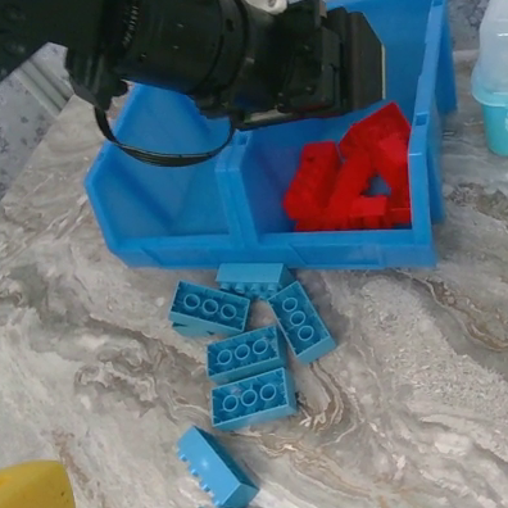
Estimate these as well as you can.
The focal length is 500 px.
Find the real distance, not the image one, between the light blue brick at <255, 399> and the bright blue plastic tray at <204, 216>. Report lengths in metres. Digits only. 0.235
Need the light blue lego at <222, 476>'s length. Report lengths in metres. Digits only. 0.069
Determine the physical width of the light blue lego at <222, 476>. Report lengths in metres. Digits only. 0.026
How long is the light blue brick at <255, 399> in actual size in metres? Digits only. 0.068
Estimate the light blue brick at <255, 399>'s real width, not how big it looks in the image. Report lengths in metres. Digits only. 0.036
